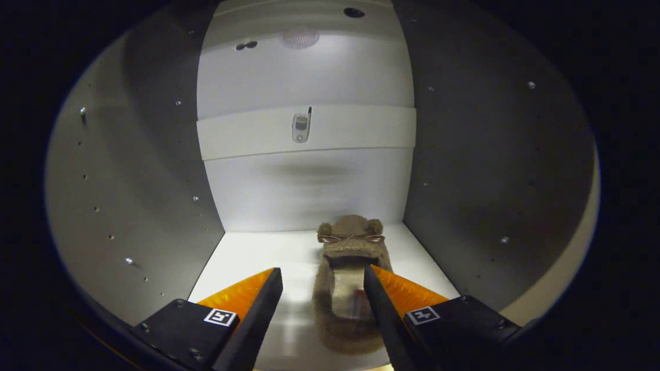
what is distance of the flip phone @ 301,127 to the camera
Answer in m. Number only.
0.263

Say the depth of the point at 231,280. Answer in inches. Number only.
8.0

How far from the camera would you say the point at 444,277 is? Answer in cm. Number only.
19.7

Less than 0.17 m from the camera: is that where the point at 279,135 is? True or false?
false

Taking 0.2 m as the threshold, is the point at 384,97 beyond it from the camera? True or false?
true

